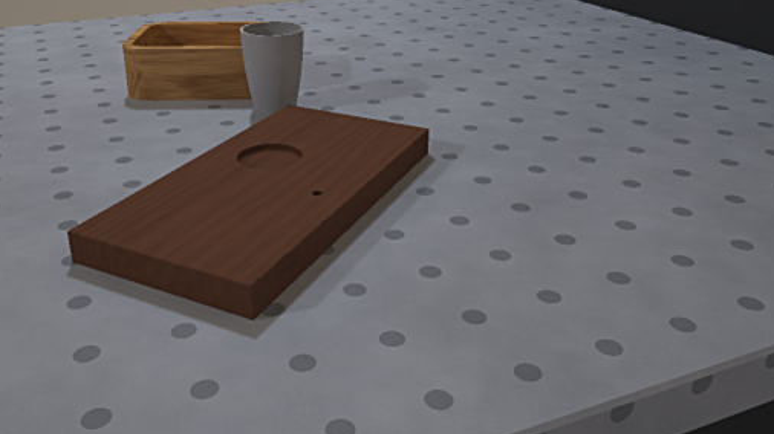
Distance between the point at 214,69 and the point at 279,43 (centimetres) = 7.4
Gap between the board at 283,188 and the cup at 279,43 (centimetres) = 2.5
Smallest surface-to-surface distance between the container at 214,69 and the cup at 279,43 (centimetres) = 0.5
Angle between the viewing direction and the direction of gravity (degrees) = 62
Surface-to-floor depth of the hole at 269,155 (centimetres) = 0.4
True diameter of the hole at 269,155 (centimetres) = 3.8
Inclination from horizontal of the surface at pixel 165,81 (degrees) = 90
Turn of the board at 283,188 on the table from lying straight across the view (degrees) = 66
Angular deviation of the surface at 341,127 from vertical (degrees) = 90
